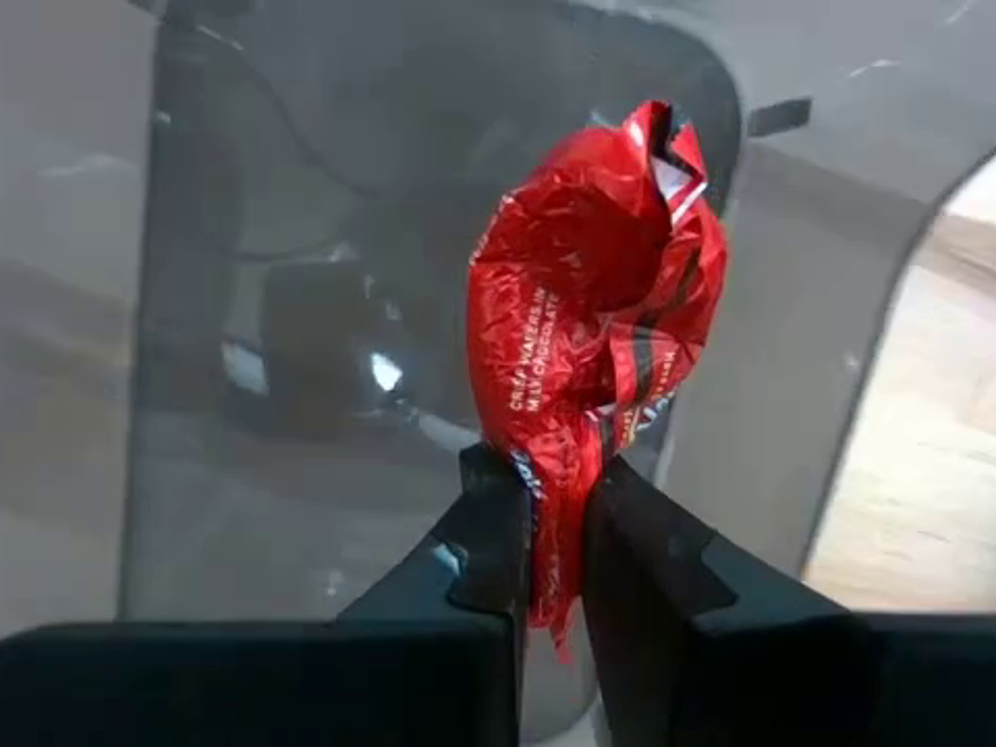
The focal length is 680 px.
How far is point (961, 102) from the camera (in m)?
0.143
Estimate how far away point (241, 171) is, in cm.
14.4
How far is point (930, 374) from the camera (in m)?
0.157
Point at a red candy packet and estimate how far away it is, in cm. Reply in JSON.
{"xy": [600, 256], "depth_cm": 8.4}
